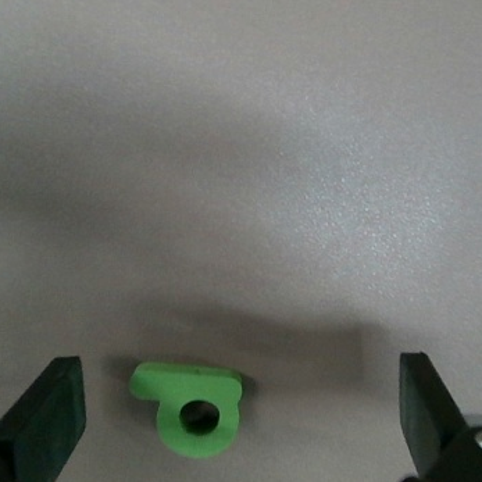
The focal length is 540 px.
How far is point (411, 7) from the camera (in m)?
0.169
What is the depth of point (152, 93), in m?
0.161
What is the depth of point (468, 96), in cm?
17.1
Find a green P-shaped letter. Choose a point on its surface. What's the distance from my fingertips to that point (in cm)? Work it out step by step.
Where the fingertips would meet: pixel (242, 364), depth ~ 16.4 cm
Green P-shaped letter: pixel (199, 396), depth ~ 15.5 cm
Ahead = object depth - fingertip depth = 15.5 - 16.4 = -0.9 cm
Right of the fingertips ~ -1.2 cm
Down from the fingertips ~ 0.6 cm
Distance = sqrt(ahead**2 + right**2 + down**2) = sqrt((-0.9)**2 + (-1.2)**2 + 0.6**2) = 1.6 cm
